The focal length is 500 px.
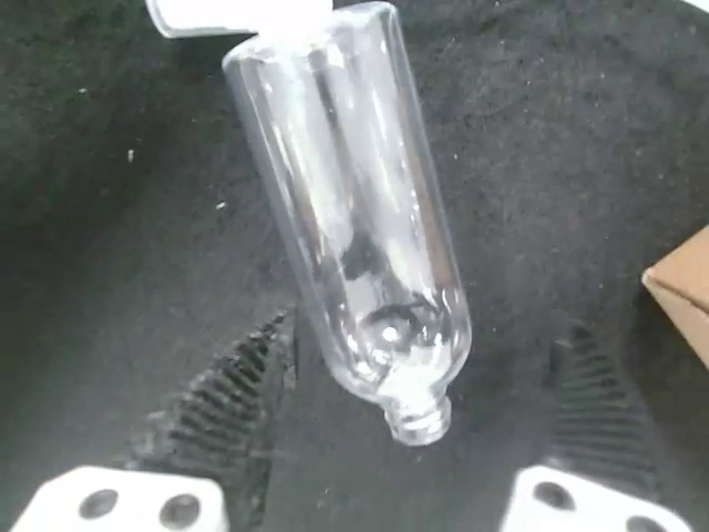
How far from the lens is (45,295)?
15.0 cm

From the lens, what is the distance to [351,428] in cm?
16.3

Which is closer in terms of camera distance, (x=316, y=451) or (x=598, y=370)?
(x=598, y=370)

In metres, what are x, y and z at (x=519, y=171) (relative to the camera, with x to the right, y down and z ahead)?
(0.046, -0.024, 0.136)

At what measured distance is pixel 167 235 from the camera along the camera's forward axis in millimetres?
144

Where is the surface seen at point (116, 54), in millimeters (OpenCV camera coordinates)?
(-59, -52, 129)

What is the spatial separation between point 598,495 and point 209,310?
110 mm

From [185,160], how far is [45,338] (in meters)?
0.072

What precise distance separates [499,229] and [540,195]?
0.014m

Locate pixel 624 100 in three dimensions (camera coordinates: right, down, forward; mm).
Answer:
(71, -41, 130)

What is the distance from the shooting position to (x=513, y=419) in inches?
6.32

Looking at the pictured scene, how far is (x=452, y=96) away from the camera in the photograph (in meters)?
0.130

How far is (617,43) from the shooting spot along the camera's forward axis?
126 mm

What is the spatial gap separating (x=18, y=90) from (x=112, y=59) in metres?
0.027

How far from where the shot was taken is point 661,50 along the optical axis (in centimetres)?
12.7

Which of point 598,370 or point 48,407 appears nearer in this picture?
point 598,370

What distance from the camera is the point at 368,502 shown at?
17.1 centimetres

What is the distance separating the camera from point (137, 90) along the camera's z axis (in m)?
0.131

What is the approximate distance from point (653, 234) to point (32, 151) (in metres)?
0.172

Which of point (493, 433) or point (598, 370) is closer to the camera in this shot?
point (598, 370)

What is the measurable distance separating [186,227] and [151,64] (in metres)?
0.043
